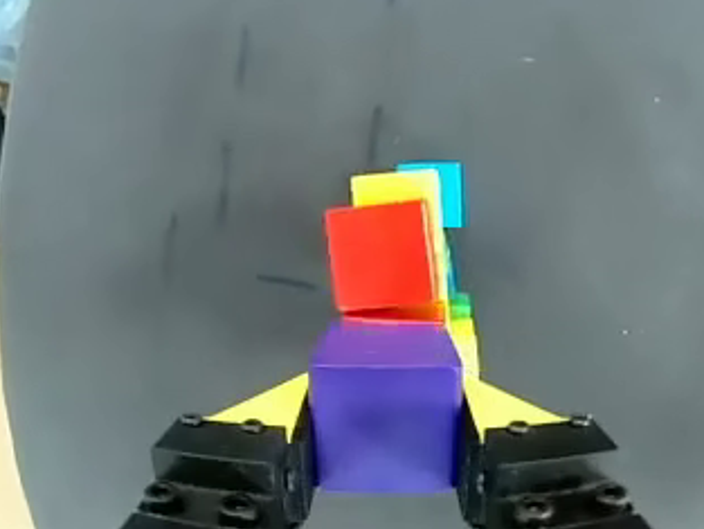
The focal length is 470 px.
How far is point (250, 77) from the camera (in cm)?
26.2
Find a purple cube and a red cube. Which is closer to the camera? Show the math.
Purple cube: pixel (385, 404), depth ≈ 9.5 cm
Red cube: pixel (385, 259), depth ≈ 13.6 cm
Compare the depths: 9.5 < 13.6
Closer to the camera: purple cube
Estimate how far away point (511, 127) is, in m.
0.245
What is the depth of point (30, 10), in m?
0.284
